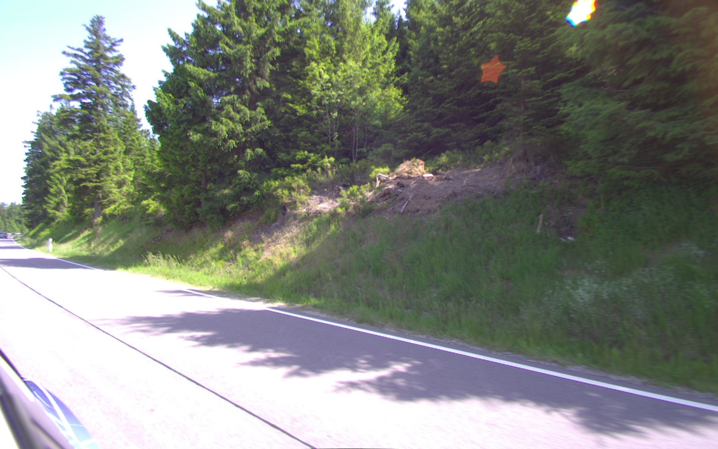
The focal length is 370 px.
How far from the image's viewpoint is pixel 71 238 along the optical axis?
125 feet

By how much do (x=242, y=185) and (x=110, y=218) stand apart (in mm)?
22800

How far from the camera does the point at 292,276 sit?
36.2ft

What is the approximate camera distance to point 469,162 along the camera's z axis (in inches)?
496

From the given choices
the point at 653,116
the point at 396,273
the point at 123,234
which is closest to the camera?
the point at 653,116

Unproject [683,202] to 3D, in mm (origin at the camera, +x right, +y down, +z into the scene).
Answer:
(5487, -331, 6200)

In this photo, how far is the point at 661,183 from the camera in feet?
22.0

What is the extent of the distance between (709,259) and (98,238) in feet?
118

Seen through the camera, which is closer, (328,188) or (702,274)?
(702,274)

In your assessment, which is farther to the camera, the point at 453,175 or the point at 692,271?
the point at 453,175

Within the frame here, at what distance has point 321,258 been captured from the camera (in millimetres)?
11052

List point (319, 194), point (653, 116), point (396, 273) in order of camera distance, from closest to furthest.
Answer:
point (653, 116)
point (396, 273)
point (319, 194)

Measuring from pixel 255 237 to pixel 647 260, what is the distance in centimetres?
1208

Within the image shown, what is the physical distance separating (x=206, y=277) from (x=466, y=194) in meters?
8.51

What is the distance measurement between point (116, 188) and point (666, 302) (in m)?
43.6

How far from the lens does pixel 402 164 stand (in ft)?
49.0

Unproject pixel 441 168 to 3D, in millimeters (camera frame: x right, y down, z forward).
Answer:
(3101, -1861, 13122)

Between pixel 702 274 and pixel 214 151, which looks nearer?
pixel 702 274

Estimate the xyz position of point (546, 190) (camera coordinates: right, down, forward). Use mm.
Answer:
(4459, -740, 8621)

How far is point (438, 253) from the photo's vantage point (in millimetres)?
8724

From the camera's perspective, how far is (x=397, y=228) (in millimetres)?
10308

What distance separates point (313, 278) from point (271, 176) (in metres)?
7.57

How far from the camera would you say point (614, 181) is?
327 inches
